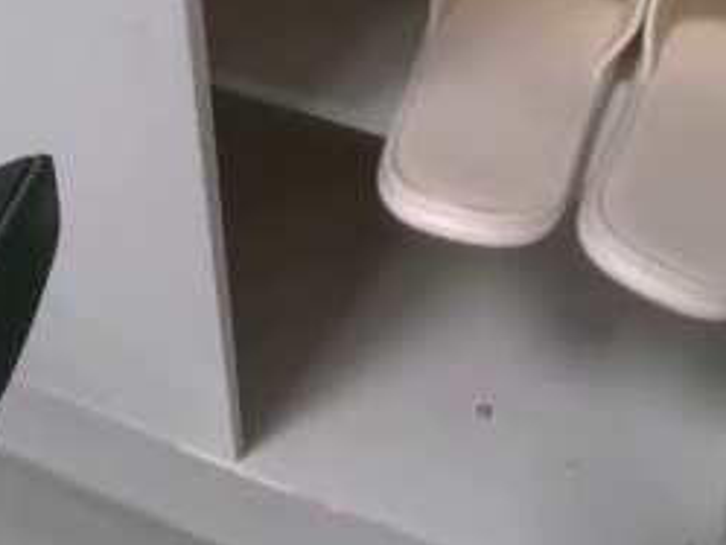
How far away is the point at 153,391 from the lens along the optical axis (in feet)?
1.612

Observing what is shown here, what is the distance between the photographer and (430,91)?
0.368 metres

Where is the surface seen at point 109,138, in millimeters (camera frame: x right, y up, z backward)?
(-92, 49, -339)

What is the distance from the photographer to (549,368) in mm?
560

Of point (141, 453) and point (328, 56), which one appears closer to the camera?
point (328, 56)

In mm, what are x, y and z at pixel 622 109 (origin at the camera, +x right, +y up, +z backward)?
(99, 63, -361)

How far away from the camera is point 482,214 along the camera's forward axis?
332 millimetres

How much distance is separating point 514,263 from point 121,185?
30.9 cm

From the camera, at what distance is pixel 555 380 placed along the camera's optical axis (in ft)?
1.822

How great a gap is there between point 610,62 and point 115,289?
0.771 ft

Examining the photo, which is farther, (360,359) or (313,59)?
(360,359)

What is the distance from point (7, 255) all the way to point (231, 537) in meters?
0.575

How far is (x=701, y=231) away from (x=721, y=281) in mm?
21

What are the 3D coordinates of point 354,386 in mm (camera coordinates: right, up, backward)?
(-6, -66, -555)

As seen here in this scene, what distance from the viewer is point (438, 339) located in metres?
0.571

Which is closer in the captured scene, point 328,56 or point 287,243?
point 328,56

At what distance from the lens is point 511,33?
0.386 metres

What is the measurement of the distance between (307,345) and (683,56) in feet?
0.933

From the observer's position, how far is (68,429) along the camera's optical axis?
0.672 metres

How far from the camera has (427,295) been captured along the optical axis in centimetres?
58.7

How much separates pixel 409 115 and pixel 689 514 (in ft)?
0.942
